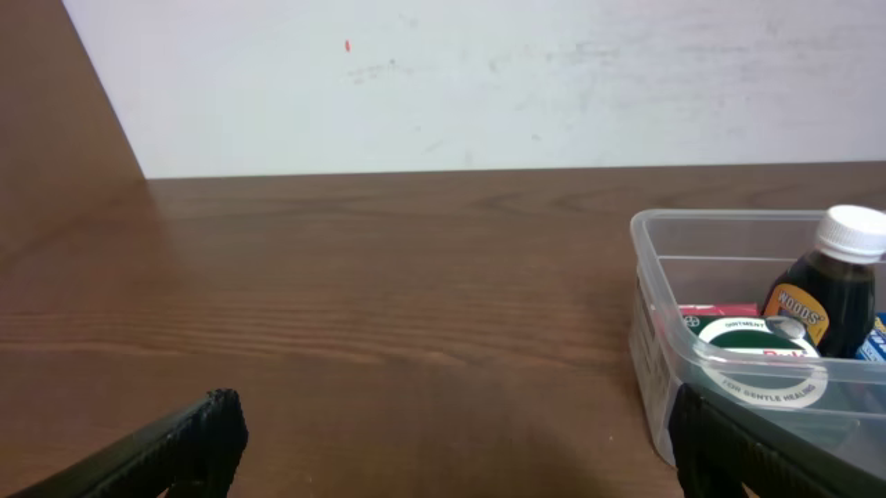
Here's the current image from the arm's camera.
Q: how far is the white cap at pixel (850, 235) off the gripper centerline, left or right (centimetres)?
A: 21.0 centimeters to the right or so.
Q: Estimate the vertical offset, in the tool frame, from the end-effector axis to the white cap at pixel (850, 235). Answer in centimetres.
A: It's 2.3 centimeters down in the gripper's frame.
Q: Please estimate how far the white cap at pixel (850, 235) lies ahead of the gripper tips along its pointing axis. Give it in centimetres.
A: About 14.1 centimeters, forward only.
